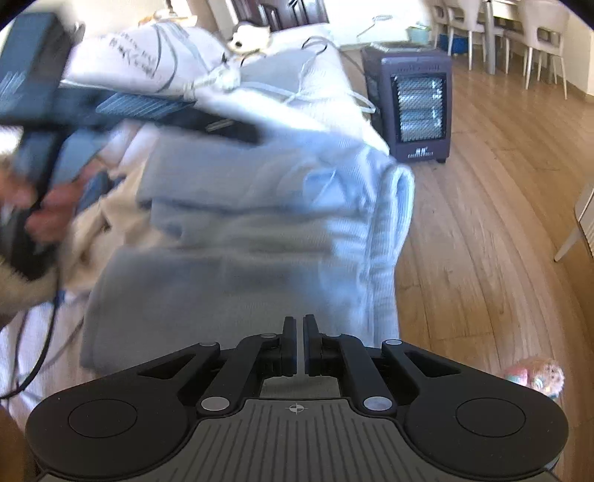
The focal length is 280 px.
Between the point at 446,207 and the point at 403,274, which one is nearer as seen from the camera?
the point at 403,274

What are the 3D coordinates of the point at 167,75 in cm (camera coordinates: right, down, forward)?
(-52.0, -72.0, 83.8)

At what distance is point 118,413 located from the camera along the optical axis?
4.6 cm

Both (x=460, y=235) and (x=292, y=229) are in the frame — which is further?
(x=460, y=235)

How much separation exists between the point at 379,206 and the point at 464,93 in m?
1.709

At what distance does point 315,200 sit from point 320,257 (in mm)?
71

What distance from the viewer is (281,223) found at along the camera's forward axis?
25.9cm

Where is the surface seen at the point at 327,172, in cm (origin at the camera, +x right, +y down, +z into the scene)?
(3.1, -9.0, 28.5)

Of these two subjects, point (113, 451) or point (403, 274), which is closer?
point (113, 451)

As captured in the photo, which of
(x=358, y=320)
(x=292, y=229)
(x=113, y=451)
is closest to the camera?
(x=113, y=451)

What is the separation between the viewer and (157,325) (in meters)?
0.222

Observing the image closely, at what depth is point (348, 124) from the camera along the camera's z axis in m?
0.421

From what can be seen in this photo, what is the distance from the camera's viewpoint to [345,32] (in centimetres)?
242.4

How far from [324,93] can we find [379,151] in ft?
1.078

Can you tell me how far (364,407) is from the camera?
0.178 feet

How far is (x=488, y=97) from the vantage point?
122.9 centimetres

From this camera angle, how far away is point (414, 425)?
0.153 feet

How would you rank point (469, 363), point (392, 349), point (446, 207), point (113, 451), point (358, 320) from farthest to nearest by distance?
point (446, 207) > point (469, 363) > point (358, 320) > point (392, 349) > point (113, 451)

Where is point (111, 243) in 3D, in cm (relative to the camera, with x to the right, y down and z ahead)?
(-27.4, -1.9, 34.0)

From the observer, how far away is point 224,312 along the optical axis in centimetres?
21.6

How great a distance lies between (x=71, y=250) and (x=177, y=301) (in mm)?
278

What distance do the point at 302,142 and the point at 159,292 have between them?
0.228m

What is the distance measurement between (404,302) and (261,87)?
1.885 feet
